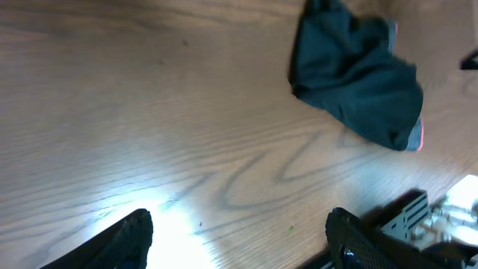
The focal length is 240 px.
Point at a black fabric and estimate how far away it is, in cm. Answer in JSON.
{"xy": [351, 79], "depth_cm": 36.7}
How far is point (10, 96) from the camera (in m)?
0.22
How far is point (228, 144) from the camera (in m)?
0.32
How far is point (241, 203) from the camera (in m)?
0.34
